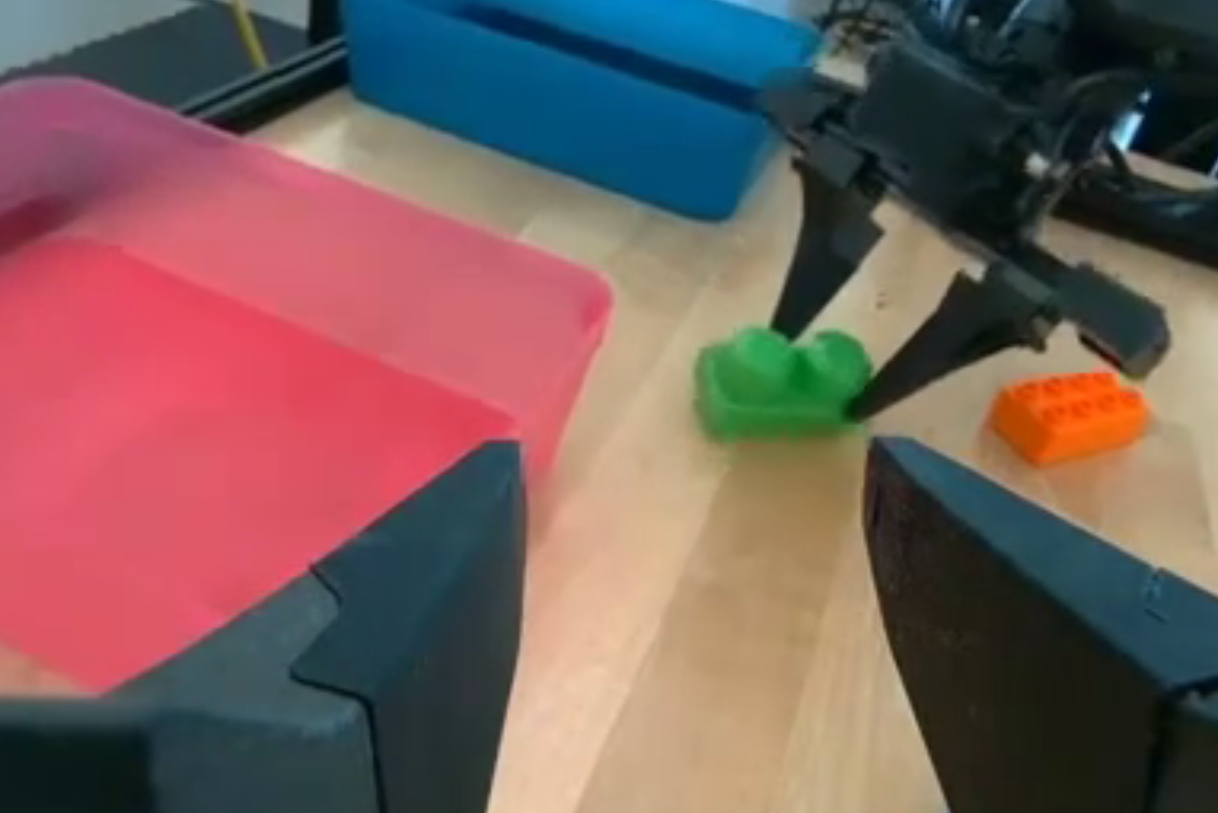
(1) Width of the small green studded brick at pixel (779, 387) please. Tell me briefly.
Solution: Something like 3.8 cm.
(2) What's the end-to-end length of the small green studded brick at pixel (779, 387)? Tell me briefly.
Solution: Roughly 6.7 cm at its longest.
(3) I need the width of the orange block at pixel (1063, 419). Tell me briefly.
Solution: Probably around 3.4 cm.
